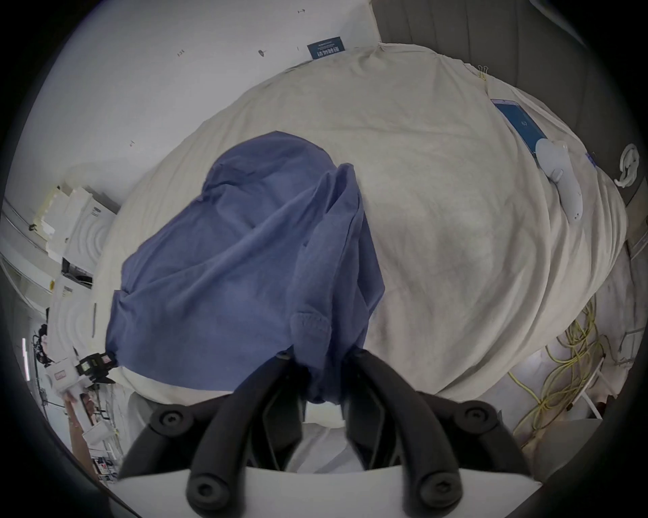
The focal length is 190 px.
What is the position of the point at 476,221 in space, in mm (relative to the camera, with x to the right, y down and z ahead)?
(140, -35, 139)

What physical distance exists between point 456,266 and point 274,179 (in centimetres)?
23.8

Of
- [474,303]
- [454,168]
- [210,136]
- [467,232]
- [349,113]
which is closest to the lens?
[474,303]

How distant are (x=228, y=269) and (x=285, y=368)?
17.6cm

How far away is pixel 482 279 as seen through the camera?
12.1 cm

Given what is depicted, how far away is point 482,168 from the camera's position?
0.495 ft

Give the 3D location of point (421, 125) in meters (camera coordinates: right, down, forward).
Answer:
(0.133, -0.184, 0.199)

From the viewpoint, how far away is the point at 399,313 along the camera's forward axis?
0.458 ft

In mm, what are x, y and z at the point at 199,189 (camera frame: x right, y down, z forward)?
(-251, -142, 317)

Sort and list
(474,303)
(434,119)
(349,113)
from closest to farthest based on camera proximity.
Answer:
(474,303) → (434,119) → (349,113)

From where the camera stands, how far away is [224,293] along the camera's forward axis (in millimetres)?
213

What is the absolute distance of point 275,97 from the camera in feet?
1.368

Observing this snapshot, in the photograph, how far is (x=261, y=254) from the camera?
209 mm

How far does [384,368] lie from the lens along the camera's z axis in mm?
71

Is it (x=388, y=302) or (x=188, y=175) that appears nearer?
(x=388, y=302)

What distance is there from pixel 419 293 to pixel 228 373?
8.51 inches

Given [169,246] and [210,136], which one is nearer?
[169,246]

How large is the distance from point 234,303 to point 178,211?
280 mm

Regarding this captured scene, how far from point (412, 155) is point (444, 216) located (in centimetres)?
8.8

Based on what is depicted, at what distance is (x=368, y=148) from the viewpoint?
8.39 inches

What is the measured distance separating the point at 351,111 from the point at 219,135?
0.408 meters

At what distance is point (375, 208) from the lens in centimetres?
17.9

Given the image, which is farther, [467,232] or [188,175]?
[188,175]
